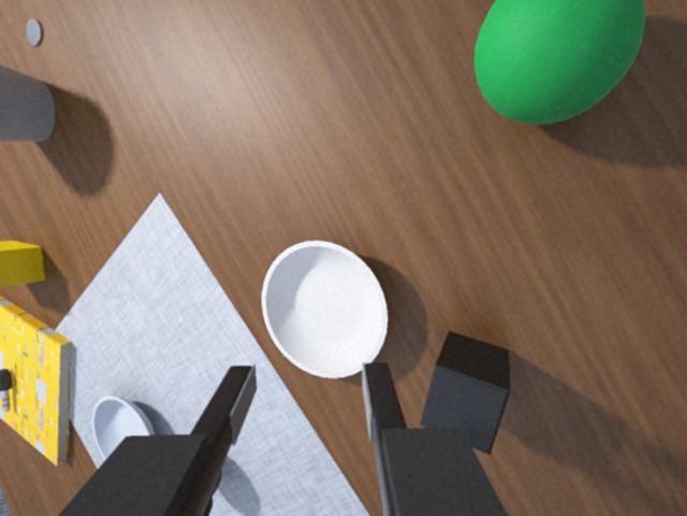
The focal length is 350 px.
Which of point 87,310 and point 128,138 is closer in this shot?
point 128,138

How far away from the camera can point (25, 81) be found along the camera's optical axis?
11.71 inches

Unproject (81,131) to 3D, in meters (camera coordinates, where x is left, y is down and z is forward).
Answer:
(0.227, -0.109, 0.306)

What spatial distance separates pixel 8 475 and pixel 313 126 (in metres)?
0.622

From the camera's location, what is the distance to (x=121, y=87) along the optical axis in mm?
278

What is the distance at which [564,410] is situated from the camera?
7.20 inches

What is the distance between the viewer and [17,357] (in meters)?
0.389

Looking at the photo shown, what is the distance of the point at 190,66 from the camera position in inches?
9.74

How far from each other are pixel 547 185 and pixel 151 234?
0.282 m

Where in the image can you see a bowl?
(324,309)

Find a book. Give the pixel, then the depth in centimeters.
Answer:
[35, 381], 38.0 centimeters

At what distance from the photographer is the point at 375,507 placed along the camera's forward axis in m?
0.240

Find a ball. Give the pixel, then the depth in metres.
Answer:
(555, 55), 0.118 metres

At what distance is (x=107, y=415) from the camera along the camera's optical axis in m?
0.338

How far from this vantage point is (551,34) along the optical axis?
11.6 cm

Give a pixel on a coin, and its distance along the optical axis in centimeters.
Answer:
(34,32), 30.8 centimeters

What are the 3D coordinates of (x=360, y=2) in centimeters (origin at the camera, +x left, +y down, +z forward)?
(-0.9, -14.0, 19.4)

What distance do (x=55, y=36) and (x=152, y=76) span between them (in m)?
0.123

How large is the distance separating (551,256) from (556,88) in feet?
0.270

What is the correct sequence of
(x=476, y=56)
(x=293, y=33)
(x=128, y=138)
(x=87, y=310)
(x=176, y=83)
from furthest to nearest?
(x=87, y=310) → (x=128, y=138) → (x=176, y=83) → (x=293, y=33) → (x=476, y=56)

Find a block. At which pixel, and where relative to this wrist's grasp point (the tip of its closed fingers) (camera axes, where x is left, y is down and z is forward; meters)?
[469, 389], offset (-0.067, 0.015, 0.027)

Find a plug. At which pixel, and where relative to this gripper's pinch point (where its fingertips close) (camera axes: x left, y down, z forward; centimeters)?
[4, 388], offset (36.6, 10.4, 26.8)

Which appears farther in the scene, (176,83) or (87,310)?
(87,310)
